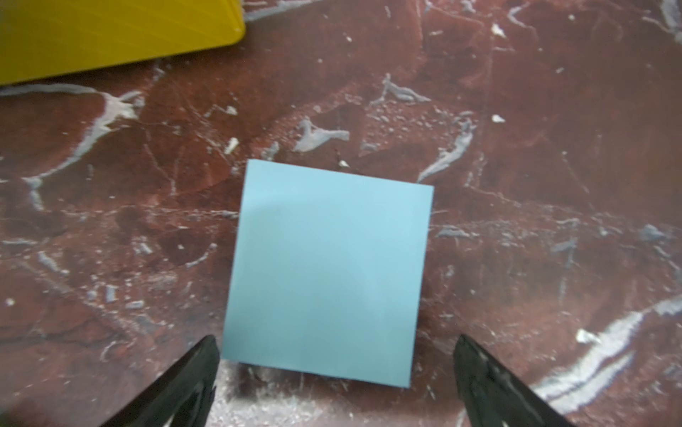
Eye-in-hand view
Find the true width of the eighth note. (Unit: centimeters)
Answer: Measured across, the eighth note comes to 7.7cm.
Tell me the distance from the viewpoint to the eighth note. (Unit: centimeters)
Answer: Relative to the camera, the eighth note sits at a depth of 9.9cm.
